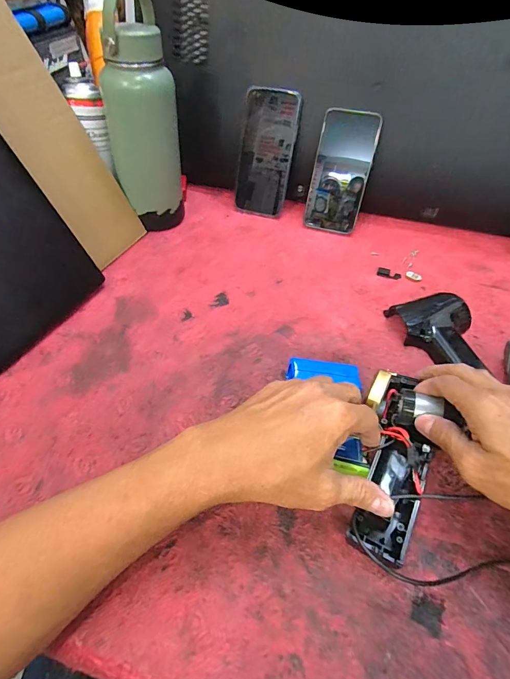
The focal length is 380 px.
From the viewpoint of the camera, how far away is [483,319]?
45.2 centimetres

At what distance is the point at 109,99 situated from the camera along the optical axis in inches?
17.18

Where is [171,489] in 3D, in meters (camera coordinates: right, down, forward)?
(-0.049, 0.088, 0.225)

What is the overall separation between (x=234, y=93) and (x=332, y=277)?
0.325 m

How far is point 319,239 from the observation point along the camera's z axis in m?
0.548

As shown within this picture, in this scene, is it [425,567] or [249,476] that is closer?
[249,476]

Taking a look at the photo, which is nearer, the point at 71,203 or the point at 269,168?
the point at 71,203

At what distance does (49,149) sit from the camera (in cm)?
41.6

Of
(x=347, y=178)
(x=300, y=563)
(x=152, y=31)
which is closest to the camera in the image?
(x=300, y=563)

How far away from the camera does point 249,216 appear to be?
58.7 cm

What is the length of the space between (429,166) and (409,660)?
22.04 inches

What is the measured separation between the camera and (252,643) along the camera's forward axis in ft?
0.769

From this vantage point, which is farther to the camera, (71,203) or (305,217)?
(305,217)

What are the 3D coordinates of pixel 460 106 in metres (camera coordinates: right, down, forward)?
(0.266, -0.303, 0.490)

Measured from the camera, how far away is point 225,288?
46.1 cm

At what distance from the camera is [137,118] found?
0.454 metres

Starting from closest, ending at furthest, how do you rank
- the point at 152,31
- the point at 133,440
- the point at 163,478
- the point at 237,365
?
the point at 163,478 < the point at 133,440 < the point at 237,365 < the point at 152,31

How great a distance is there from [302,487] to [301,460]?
0.017 metres

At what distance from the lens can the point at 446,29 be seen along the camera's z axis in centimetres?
44.4

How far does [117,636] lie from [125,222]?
451 millimetres

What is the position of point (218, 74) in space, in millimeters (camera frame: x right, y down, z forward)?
(-54, -390, 546)

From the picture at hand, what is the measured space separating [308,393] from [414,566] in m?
0.146

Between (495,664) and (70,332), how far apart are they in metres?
0.434
